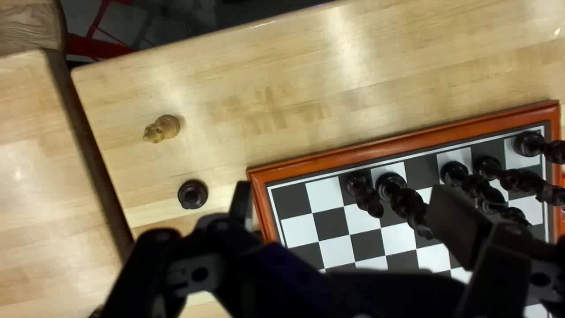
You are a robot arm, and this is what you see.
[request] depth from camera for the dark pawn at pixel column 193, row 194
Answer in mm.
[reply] About 402 millimeters from the camera.
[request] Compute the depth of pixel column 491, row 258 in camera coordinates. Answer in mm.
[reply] The camera is 92 millimeters from pixel column 491, row 258.
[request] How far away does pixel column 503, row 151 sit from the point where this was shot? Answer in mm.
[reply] Close to 388 millimeters.
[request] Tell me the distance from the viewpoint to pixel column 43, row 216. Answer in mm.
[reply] Its depth is about 415 millimeters.
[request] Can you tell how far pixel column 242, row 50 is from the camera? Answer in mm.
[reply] 371 millimeters or so.
